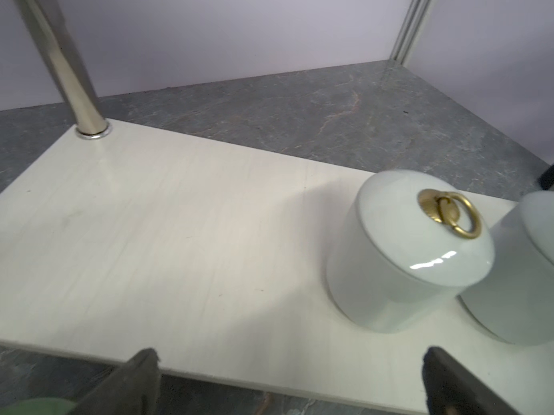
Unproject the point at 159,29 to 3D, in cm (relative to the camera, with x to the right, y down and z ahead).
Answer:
(-17.8, -25.3, 41.8)

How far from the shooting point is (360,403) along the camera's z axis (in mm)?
157

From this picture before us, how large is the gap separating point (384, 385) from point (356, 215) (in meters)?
0.10

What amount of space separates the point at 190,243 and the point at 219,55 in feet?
1.30

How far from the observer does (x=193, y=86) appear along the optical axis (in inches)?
18.37

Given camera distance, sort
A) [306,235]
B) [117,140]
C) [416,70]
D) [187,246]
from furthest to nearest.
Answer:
[416,70] → [117,140] → [306,235] → [187,246]

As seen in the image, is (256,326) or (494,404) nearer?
(494,404)

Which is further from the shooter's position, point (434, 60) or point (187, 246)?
point (434, 60)

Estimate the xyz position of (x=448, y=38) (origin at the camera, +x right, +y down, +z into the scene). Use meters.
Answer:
(0.394, -0.364, 0.610)

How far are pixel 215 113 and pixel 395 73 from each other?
1.477 feet

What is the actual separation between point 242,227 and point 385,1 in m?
0.64

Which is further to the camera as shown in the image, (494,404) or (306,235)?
(306,235)

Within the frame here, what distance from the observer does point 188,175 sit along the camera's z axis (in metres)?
0.25

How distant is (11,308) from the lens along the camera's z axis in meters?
0.16

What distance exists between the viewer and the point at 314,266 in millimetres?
206

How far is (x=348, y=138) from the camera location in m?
0.43

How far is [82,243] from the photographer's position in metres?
0.19

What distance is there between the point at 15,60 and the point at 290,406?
0.50 meters

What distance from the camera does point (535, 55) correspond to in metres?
0.50

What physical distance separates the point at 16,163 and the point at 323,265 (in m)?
0.36

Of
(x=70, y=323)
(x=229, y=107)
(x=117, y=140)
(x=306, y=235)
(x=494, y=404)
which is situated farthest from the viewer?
(x=229, y=107)

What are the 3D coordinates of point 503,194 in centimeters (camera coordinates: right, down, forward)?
(34.6, -1.8, 39.9)

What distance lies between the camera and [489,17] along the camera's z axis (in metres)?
0.54
